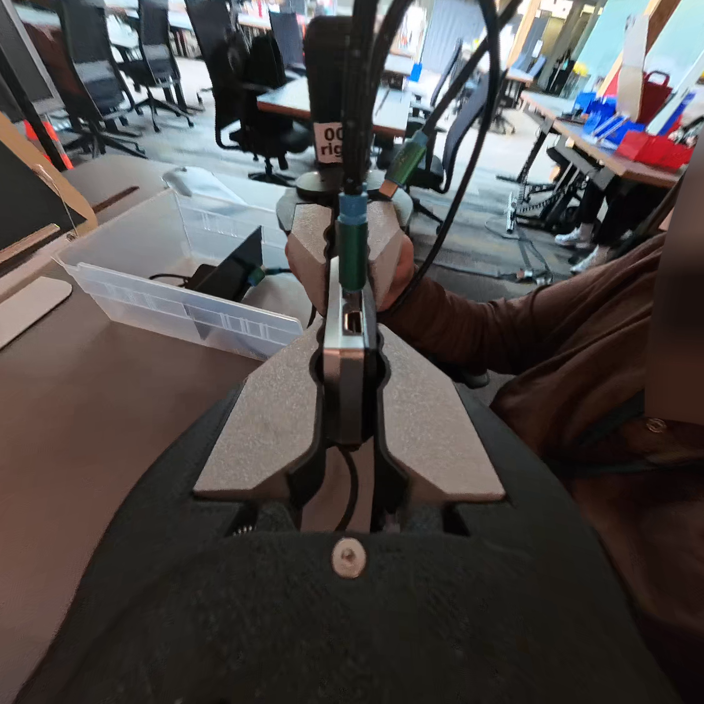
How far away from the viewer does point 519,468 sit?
6.9cm

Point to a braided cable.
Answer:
(354,114)

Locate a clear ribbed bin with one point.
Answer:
[152,297]

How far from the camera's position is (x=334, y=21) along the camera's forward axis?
168 millimetres

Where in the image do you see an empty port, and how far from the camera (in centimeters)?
(352, 323), 10.6 centimeters

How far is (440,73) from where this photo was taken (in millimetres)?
4707

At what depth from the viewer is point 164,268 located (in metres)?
0.477

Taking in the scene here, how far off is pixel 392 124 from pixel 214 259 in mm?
1436

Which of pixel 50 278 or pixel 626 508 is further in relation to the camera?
pixel 50 278

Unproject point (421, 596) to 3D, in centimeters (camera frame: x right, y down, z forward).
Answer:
(1.1, 3.8, 4.5)

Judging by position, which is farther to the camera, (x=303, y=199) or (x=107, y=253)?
(x=107, y=253)

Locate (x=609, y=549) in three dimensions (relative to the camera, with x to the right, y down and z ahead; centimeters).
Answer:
(21.4, 16.4, 24.5)

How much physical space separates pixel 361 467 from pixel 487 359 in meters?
0.263

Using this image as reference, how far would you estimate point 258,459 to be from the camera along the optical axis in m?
0.071

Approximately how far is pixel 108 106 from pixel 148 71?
44.30 inches

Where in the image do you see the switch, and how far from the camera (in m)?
(343, 375), 0.098 m

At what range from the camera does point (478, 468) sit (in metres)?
0.069

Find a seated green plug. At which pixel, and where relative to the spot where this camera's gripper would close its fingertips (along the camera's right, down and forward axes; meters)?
[352, 251], offset (0.000, -0.020, -0.051)

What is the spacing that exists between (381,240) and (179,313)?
0.281m

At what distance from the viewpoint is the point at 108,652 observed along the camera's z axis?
4.0 centimetres

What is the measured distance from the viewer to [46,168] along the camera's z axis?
35.7 centimetres

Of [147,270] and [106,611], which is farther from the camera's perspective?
[147,270]
